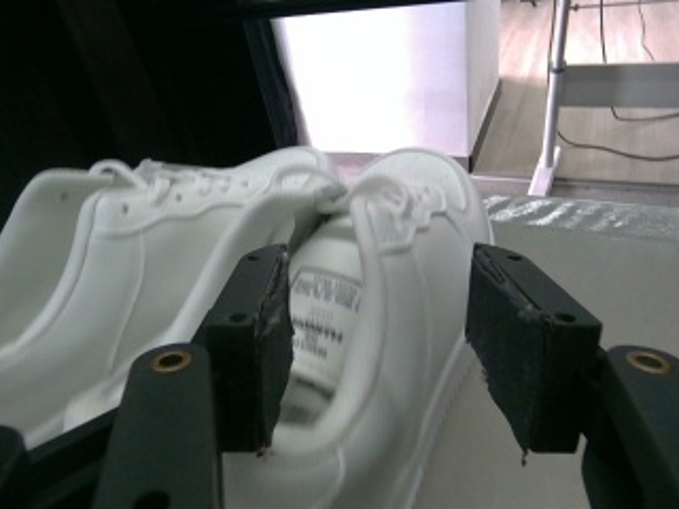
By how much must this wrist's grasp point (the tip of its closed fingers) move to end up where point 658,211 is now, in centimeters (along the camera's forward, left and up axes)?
(16.1, -18.2, 3.2)

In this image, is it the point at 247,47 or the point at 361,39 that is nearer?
the point at 247,47

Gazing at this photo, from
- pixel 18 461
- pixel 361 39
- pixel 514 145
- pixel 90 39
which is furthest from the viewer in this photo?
pixel 514 145

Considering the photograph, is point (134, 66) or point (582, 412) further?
point (134, 66)

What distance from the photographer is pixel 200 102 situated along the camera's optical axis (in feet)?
5.360

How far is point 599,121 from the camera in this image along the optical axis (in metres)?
1.935

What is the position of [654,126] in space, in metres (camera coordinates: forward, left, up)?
(1.836, -1.268, 0.516)

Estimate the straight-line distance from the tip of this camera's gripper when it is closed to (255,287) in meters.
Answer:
0.040

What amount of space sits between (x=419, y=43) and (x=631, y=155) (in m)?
0.907

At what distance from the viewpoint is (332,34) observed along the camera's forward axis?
1699 millimetres

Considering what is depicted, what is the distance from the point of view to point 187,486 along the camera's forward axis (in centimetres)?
4.6

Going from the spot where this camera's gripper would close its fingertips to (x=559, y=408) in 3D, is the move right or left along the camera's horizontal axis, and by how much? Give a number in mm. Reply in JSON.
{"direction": "right", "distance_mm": 26}

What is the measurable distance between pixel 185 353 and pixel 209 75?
1.651 m

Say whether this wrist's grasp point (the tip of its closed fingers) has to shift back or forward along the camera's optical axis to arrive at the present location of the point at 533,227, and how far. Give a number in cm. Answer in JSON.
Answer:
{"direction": "forward", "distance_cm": 17.5}

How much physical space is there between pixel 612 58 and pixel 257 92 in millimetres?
1645

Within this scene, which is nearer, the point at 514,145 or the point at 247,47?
the point at 247,47

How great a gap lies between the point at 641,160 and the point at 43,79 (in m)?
1.960

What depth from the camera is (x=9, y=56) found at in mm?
1113

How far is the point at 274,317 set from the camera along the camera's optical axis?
7.9 centimetres

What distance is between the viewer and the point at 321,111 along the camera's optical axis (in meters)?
1.929

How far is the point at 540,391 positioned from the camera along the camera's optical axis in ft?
0.240

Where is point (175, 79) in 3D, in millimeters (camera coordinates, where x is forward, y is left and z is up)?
(1593, 569, 607)

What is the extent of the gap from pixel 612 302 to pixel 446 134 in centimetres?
165.4

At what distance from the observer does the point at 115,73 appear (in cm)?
139.5

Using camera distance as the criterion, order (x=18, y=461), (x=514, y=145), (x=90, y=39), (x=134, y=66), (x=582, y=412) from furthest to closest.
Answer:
(x=514, y=145) → (x=134, y=66) → (x=90, y=39) → (x=582, y=412) → (x=18, y=461)

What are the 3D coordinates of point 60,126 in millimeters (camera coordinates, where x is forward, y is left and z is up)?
(1263, 767, 353)
